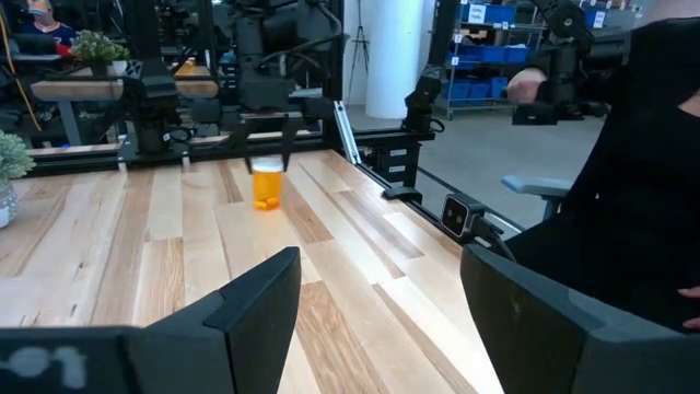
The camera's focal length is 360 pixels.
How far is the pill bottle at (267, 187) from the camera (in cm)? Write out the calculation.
Physical size ≈ 7.8 cm
Opposite edges: (267, 157), (267, 209)
Apparent size = 209 − 157 = 52 px
Distance from the camera = focal length × physical size ÷ apparent size = 360 × 7.8 ÷ 52 = 54.0 cm
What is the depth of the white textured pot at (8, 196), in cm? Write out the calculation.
Physical size ≈ 5.3 cm
Opposite edges: (8, 182), (8, 223)
Apparent size = 223 − 182 = 41 px
Distance from the camera = focal length × physical size ÷ apparent size = 360 × 5.3 ÷ 41 = 46.5 cm
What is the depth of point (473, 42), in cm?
421.1
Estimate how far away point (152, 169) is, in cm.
65.3
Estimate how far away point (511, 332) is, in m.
0.078
